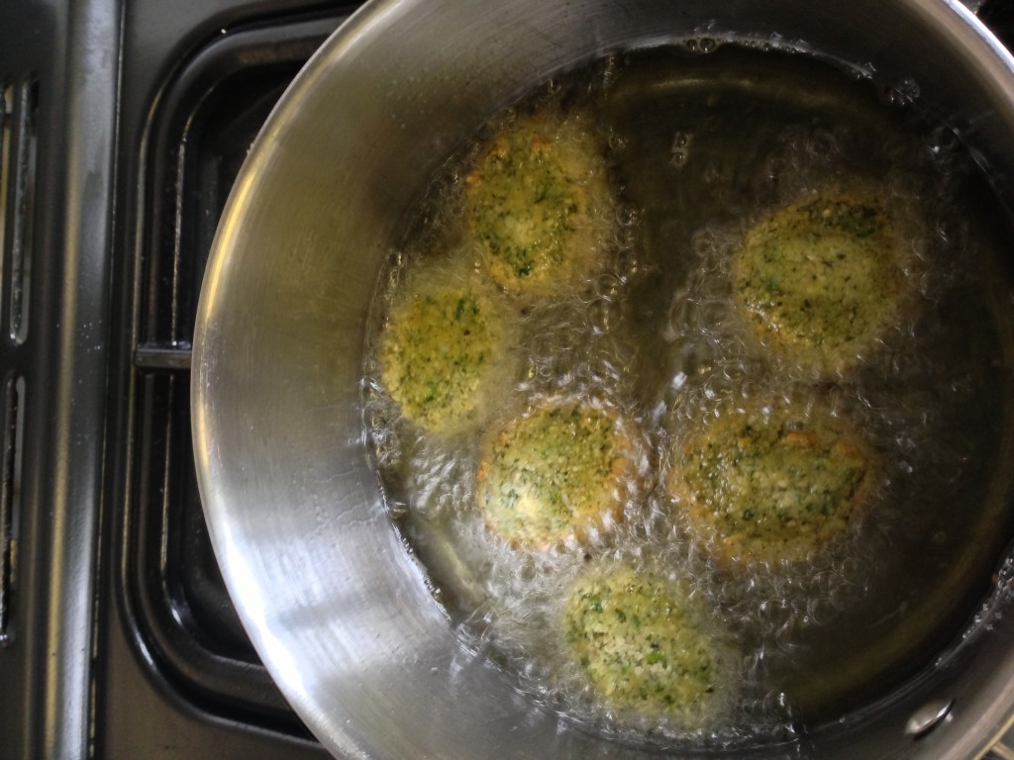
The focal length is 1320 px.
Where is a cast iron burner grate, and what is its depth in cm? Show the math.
Position in the image: (160, 368)
Edges: (180, 687), (211, 44)
Span in the image = √((211 - 180)² + (687 - 44)²) = 644 px
True span ≈ 18.9 cm
Depth = focal length × true span / span in the image = 1320 × 18.9 / 644 = 38.7 cm
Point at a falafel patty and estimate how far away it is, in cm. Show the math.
Position in the image: (772, 480)
Edges: (669, 493), (876, 468)
Span in the image = √((876 - 669)² + (493 - 468)²) = 209 px
True span ≈ 5.9 cm
Depth = focal length × true span / span in the image = 1320 × 5.9 / 209 = 37.3 cm
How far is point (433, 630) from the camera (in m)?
0.40
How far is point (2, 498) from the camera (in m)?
0.38
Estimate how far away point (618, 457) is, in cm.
38.5
